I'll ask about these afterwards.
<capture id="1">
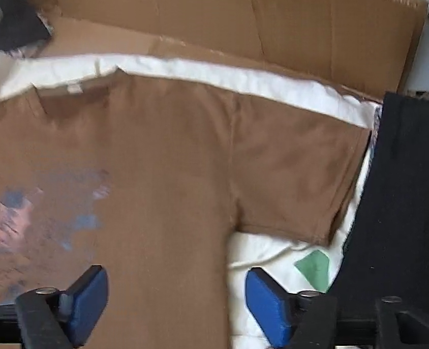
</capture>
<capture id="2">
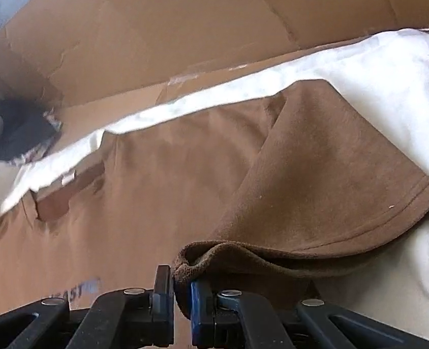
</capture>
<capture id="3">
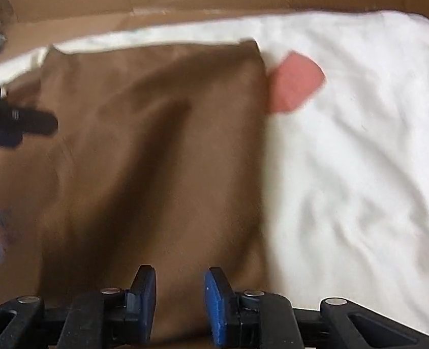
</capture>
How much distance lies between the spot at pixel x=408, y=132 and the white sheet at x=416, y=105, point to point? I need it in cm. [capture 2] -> My estimate is 2.5 centimetres.
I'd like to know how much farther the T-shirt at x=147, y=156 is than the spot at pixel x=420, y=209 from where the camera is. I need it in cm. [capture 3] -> Estimated 5.6 centimetres.
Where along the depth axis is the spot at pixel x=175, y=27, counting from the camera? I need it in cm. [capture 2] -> Close to 44.5 centimetres.
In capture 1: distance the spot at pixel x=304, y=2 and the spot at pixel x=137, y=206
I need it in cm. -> Somewhere around 35.5 centimetres.
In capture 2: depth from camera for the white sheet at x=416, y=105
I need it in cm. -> Roughly 25.0 centimetres.
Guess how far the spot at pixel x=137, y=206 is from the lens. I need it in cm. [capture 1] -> 50.4 centimetres or so.
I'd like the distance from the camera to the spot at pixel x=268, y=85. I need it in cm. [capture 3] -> 26.9 centimetres.
